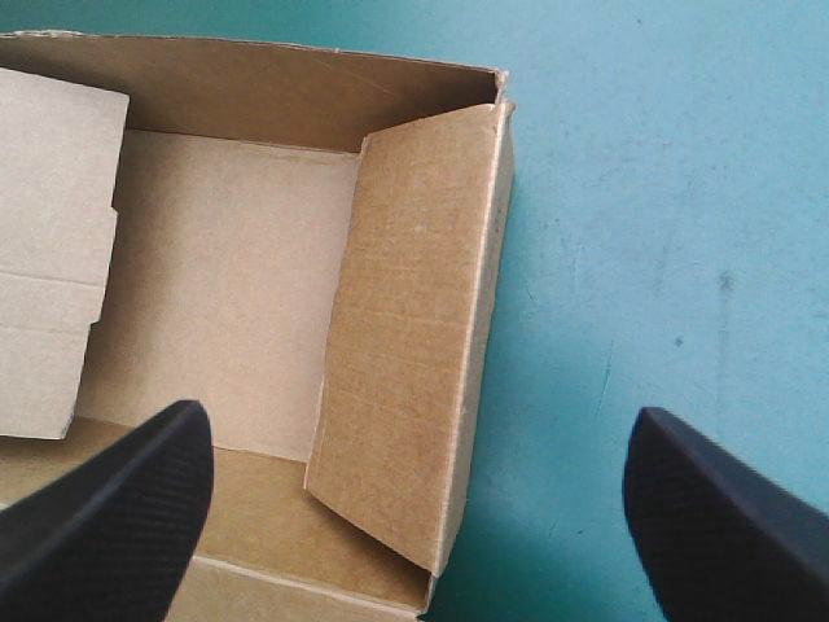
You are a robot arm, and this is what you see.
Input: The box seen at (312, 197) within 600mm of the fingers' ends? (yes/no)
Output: Yes.
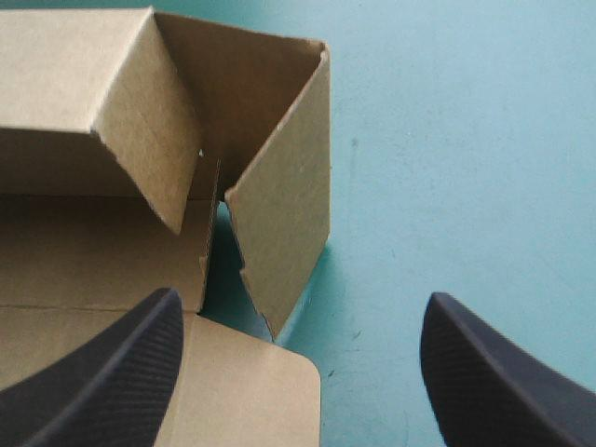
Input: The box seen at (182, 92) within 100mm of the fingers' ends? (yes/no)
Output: No.
